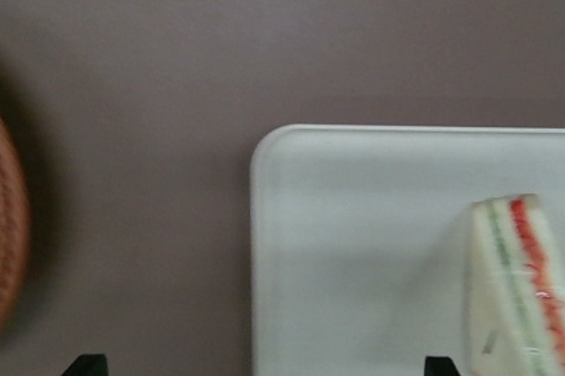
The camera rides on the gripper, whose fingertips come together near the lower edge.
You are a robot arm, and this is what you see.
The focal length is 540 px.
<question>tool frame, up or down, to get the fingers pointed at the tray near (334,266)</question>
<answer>down</answer>
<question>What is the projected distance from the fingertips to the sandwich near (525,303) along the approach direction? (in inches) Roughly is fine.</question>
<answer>7 in</answer>
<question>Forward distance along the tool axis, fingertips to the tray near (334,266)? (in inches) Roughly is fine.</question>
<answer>10 in</answer>
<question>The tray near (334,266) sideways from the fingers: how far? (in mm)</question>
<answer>right by 32 mm</answer>
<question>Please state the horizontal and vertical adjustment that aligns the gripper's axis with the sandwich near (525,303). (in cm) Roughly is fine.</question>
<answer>right by 15 cm, then down by 5 cm</answer>
